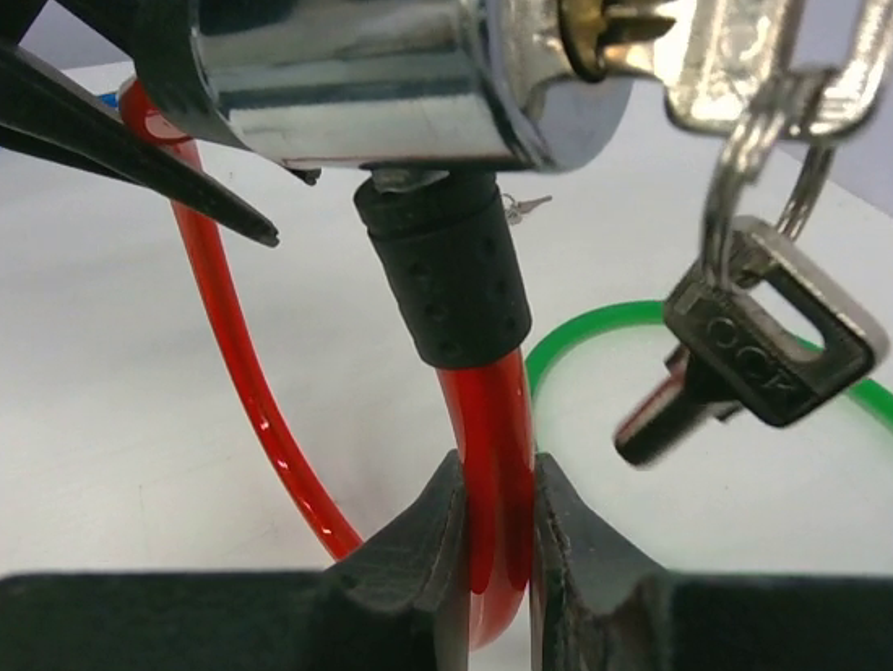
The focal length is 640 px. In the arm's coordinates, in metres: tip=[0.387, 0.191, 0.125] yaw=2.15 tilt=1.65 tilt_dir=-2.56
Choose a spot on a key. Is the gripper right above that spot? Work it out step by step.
Key: pixel (781, 379)
Where the gripper would land: (487, 662)
Error right in the picture: about 0.035 m
Error up in the picture: about -0.031 m (as if seen from straight overhead; perspective puts the point's pixel above the landing spot)
Picture right, in the arm's axes = (cos(yaw), sin(yaw)) = (cos(2.15), sin(2.15)) = (-0.547, 0.837)
Picture up, in the arm's axes = (-sin(yaw), cos(yaw)) = (-0.837, -0.547)
Move = error right * picture right + error up * picture up = 0.035 * (-0.547, 0.837) + (-0.031) * (-0.837, -0.547) = (0.007, 0.046) m
New position = tip + move = (0.387, 0.191) + (0.007, 0.046) = (0.394, 0.237) m
Length of the move = sqrt(0.007^2 + 0.046^2) = 0.047 m
Lined up (within 0.02 m)? 0.047 >= 0.02, so no
